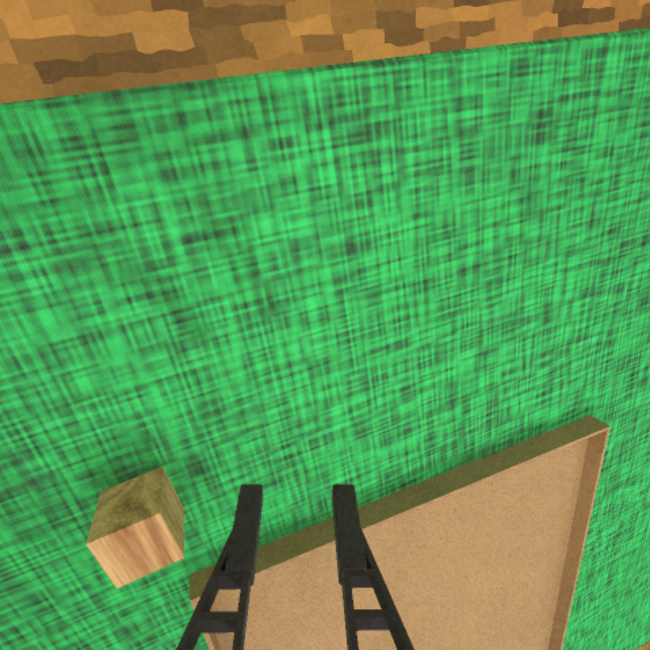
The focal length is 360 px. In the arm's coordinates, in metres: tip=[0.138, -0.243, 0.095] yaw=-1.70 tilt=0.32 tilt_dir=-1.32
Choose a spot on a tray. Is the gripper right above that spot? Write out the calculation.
Tray: pixel (442, 557)
Where the gripper would land: (266, 410)
Offset right in the picture ≈ 0.106 m
Offset up in the picture ≈ -0.121 m
Picture right, in the arm's axes = (cos(yaw), sin(yaw)) = (cos(-1.70), sin(-1.70)) = (-0.129, -0.992)
Picture up, in the arm's axes = (-sin(yaw), cos(yaw)) = (0.992, -0.129)
Move = offset right × picture right + offset up × picture up = 0.106 × (-0.129, -0.992) + (-0.121) × (0.992, -0.129) = (-0.134, -0.090) m
New position = tip + move = (0.138, -0.243) + (-0.134, -0.090) = (0.004, -0.333) m
Distance to move = √((-0.134)² + (-0.090)²) = 0.161 m
Lined up (within 0.02 m)? 0.161 ≥ 0.02, so no
